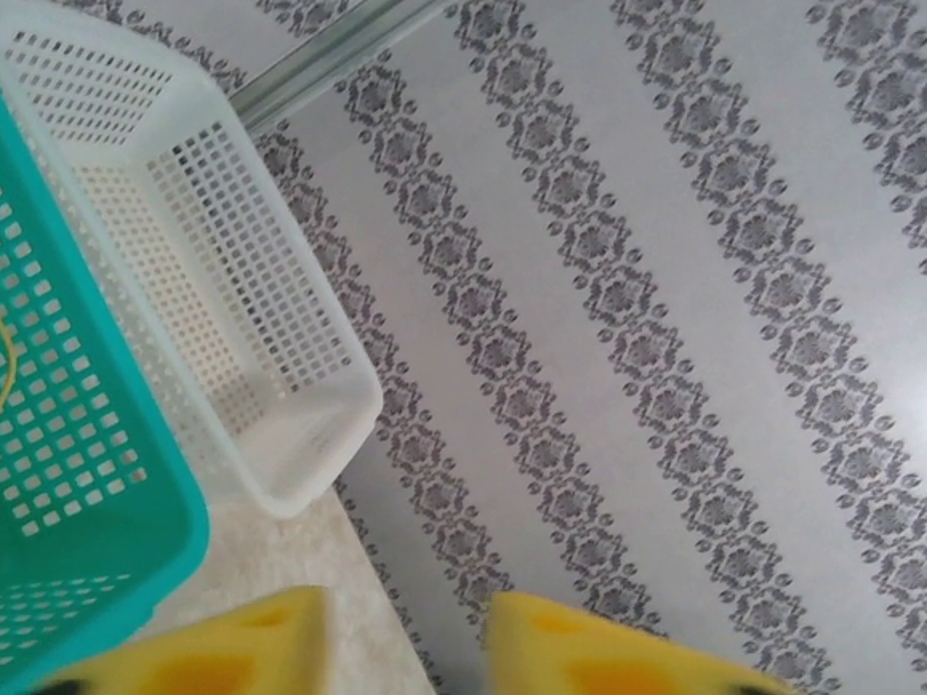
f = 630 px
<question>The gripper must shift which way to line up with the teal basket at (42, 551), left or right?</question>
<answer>left</answer>
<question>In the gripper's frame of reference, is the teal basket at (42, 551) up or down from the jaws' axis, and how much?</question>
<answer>down by 14.7 centimetres</answer>
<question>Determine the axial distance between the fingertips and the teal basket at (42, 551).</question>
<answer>18.5 centimetres</answer>
